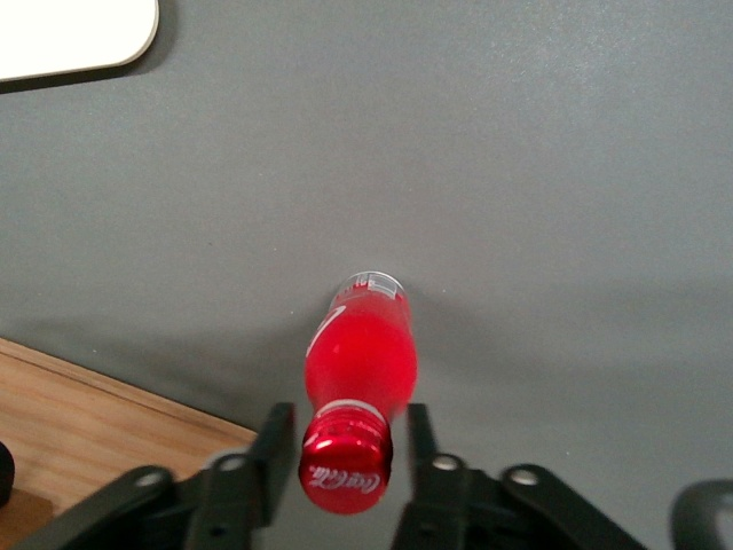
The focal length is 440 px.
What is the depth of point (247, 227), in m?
0.30
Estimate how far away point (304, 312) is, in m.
0.31
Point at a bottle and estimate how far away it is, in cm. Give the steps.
Position in the image: (360, 355)
Endpoints: (307, 390), (410, 395)
Size in the image = √((410 − 307)² + (395 − 390)²) = 103 px
Actual size ≈ 4.3 cm
Depth = focal length × actual size / size in the image = 440 × 4.3 / 103 = 18.4 cm
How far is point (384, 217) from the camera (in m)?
0.30
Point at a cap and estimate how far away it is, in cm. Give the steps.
Position in the image: (345, 469)
Endpoints: (338, 512), (354, 406)
Size in the image = √((354 − 338)² + (512 − 406)²) = 107 px
Actual size ≈ 3.1 cm
Depth = focal length × actual size / size in the image = 440 × 3.1 / 107 = 12.7 cm
